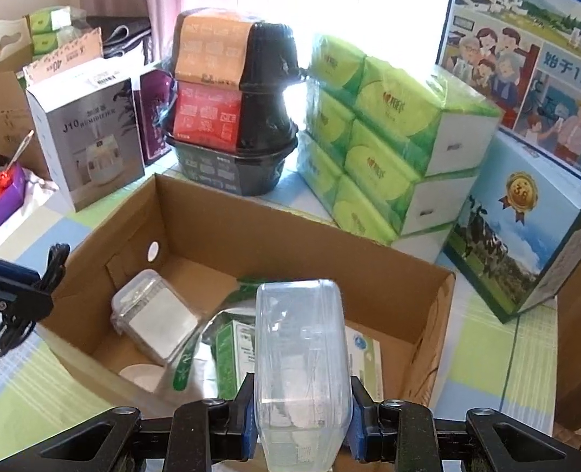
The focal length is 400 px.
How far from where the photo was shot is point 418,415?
0.084 meters

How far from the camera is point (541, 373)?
0.417 meters

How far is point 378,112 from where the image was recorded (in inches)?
16.66

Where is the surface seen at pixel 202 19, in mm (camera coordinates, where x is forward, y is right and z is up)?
(464, -114, 284)

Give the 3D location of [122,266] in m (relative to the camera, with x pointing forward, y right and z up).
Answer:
(0.419, -0.185, -0.029)

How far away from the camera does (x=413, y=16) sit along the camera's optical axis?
1335 millimetres

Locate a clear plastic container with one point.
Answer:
(299, 374)

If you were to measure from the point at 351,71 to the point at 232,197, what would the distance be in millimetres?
207

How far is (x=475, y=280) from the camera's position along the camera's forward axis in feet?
1.656

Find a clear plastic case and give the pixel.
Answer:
(299, 346)

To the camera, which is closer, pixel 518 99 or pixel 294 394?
pixel 294 394

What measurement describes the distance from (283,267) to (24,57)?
54.62 inches

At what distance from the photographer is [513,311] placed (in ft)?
1.478

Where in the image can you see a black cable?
(53, 266)

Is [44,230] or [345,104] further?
[44,230]

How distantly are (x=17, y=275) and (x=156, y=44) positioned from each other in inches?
61.58

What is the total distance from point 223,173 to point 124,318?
0.283 m

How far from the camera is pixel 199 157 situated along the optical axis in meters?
0.583

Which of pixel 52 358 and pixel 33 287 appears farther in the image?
pixel 52 358

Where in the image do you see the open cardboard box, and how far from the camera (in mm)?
(248, 233), 437 mm

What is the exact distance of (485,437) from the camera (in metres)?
0.070
